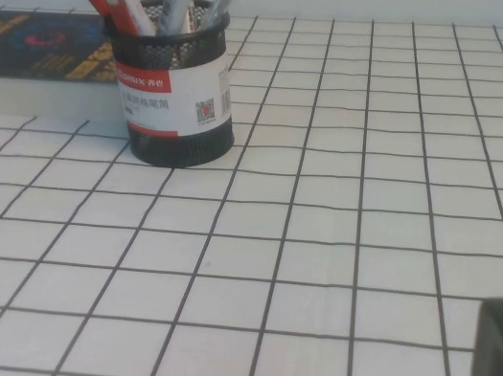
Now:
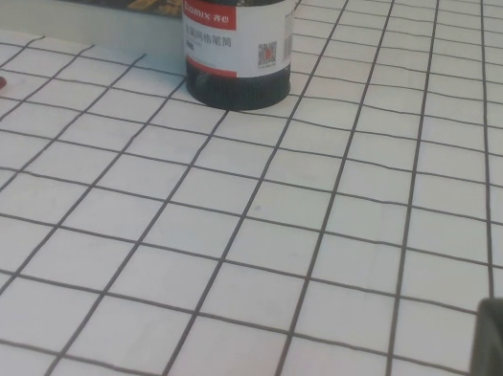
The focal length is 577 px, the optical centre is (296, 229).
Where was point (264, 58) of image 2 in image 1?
[203, 115]
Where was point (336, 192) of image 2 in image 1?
[285, 239]
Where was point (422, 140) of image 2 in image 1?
[366, 177]
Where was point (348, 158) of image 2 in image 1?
[294, 203]
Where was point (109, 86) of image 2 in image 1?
[53, 157]
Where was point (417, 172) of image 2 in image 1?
[363, 210]
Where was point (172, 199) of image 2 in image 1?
[122, 265]
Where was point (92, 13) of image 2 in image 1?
[31, 87]
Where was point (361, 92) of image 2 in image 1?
[304, 136]
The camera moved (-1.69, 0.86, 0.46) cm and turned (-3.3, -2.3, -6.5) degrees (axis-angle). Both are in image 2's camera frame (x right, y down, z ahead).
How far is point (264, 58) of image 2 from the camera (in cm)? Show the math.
In image 1: (203, 115)
Lens distortion: small
Without the rotation = (203, 115) rotated by (3.3, 2.3, 6.5) degrees = (241, 72)
Parallax in x = 241 - 264 = -23 px
Pixels from centre = 241 - 296 = -55 px
Depth = (focal length * move right - pixels from centre * move ahead) / parallax = (577 * (-1.69) - (-55) * 0.46) / (-23) = (-975.13 - (-25.3)) / (-23) = -949.83 / (-23) = 41.3 cm
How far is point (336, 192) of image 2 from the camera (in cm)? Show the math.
In image 1: (285, 239)
Lens distortion: small
Without the rotation = (285, 239) rotated by (3.3, 2.3, 6.5) degrees = (309, 206)
Parallax in x = 309 - 336 = -27 px
Pixels from centre = 309 - 296 = 13 px
Depth = (focal length * move right - pixels from centre * move ahead) / parallax = (577 * (-1.69) - 13 * 0.46) / (-27) = (-975.13 - 5.98) / (-27) = -981.11 / (-27) = 36.3 cm
